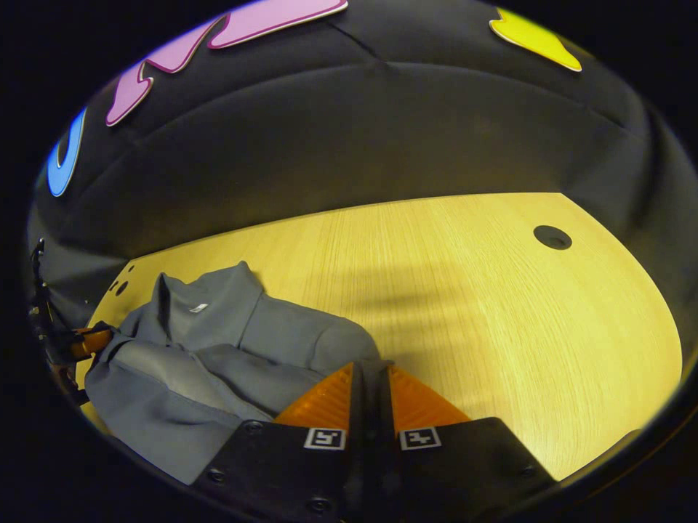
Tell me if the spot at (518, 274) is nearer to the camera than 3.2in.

No.

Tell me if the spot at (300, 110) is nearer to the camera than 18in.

Yes.

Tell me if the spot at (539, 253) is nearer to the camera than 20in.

Yes.

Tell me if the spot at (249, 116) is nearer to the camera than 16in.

Yes.

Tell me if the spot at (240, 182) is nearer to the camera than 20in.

Yes.

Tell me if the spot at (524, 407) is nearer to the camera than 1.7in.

No.

